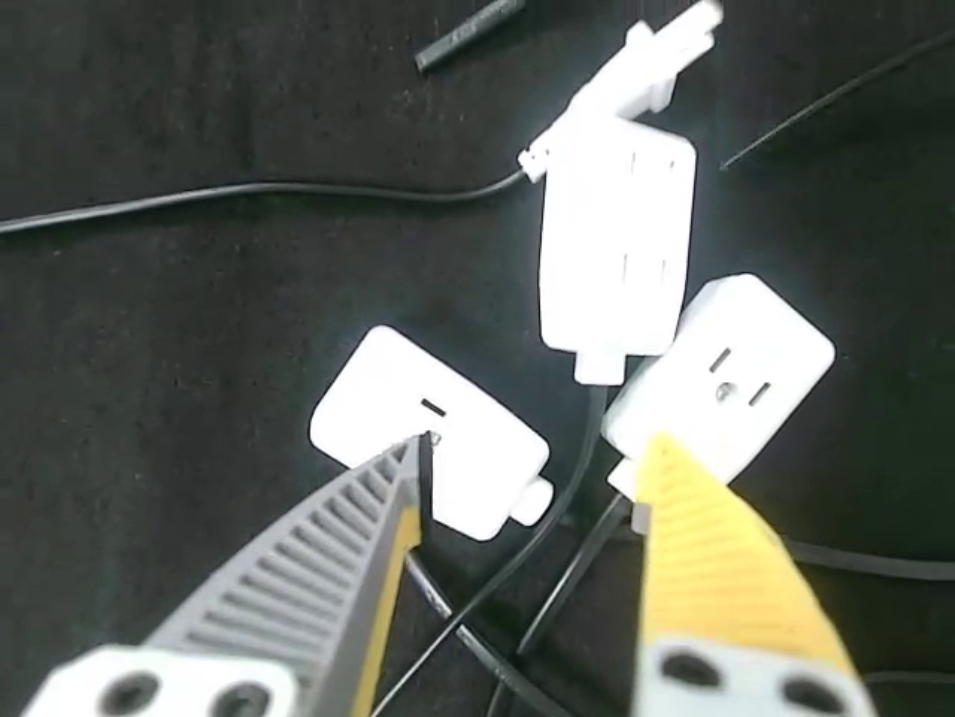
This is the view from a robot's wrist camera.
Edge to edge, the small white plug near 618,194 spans 1.3 in.
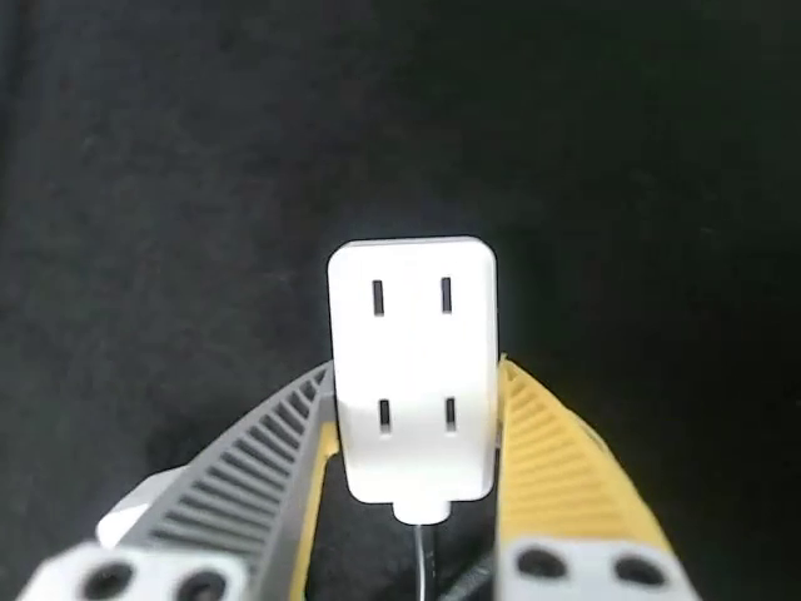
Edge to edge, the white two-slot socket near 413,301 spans 1.2 in.
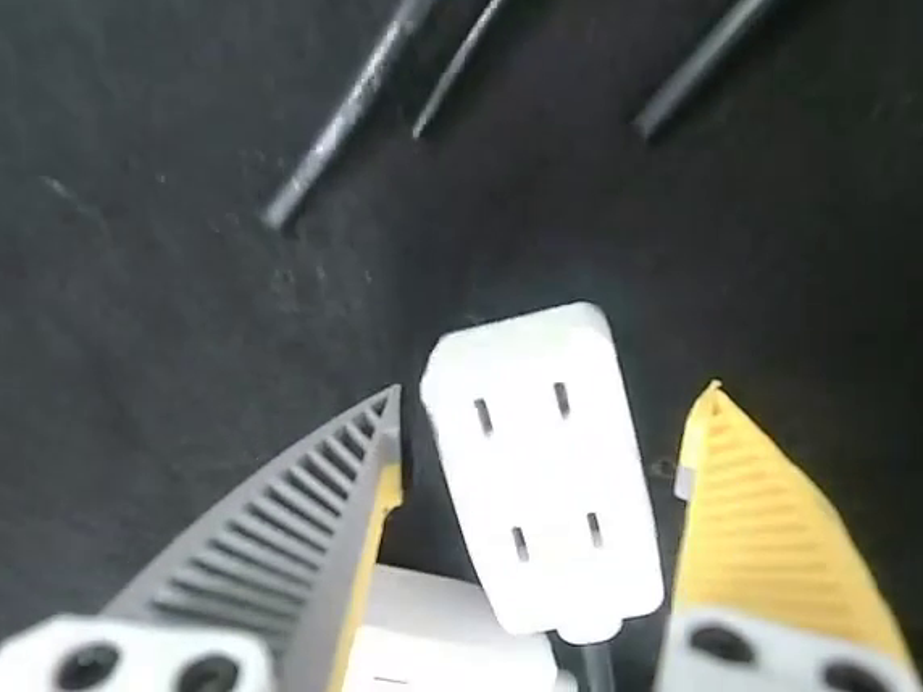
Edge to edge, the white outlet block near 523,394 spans 1.1 in.
